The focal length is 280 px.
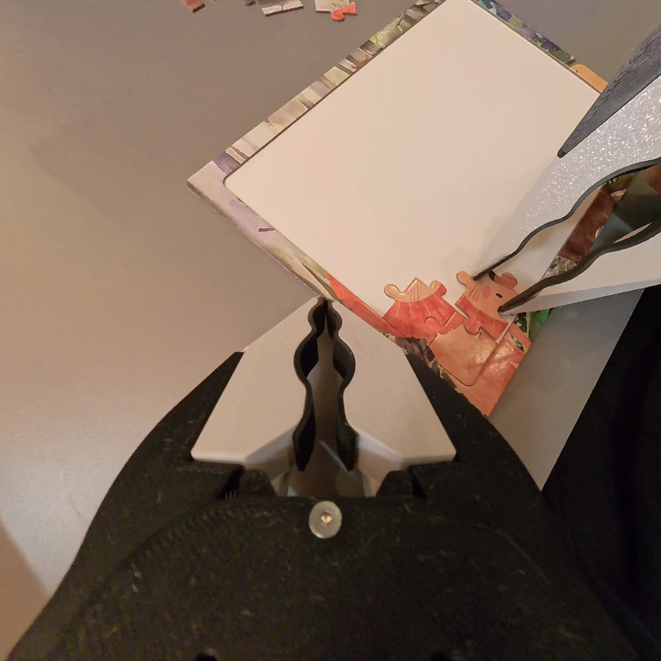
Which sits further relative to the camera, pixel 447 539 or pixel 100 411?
pixel 100 411

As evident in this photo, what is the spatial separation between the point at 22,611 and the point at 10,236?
0.559 ft

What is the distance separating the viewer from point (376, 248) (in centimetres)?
17.0

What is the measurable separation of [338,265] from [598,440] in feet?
0.579

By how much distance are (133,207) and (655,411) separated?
0.300 metres

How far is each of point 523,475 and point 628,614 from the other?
0.158 meters

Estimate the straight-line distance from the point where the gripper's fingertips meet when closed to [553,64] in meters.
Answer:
0.285

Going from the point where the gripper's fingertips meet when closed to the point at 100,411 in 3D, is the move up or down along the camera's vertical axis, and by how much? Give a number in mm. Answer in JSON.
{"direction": "down", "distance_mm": 53}

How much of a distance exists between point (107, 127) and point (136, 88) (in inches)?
1.32

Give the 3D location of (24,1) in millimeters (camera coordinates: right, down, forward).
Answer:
(-196, -212, 178)

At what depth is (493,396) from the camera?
15.7cm

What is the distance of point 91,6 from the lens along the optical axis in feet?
0.604

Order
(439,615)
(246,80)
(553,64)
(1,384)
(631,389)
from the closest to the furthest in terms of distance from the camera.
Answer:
(439,615)
(1,384)
(631,389)
(246,80)
(553,64)

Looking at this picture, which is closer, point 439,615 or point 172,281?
point 439,615

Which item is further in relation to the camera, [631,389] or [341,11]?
[341,11]

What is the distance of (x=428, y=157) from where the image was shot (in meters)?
0.191

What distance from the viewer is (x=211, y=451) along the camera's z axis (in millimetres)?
66

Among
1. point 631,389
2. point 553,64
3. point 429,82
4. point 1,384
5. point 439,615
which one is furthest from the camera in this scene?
point 553,64

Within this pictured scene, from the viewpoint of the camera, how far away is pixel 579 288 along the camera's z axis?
0.435 feet

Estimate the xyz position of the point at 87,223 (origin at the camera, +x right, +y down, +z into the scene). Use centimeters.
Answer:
(-13.3, -5.8, 15.1)

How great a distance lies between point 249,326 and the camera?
15.0 cm

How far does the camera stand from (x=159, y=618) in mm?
40

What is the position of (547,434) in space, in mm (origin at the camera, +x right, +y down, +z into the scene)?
(122, 59, 156)

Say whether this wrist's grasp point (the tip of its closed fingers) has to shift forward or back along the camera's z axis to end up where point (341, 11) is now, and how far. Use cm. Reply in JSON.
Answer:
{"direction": "forward", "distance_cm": 5.9}

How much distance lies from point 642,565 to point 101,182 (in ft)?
1.103

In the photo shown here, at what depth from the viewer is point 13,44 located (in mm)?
170

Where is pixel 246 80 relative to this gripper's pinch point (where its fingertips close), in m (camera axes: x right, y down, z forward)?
(-0.056, -0.154, 0.034)
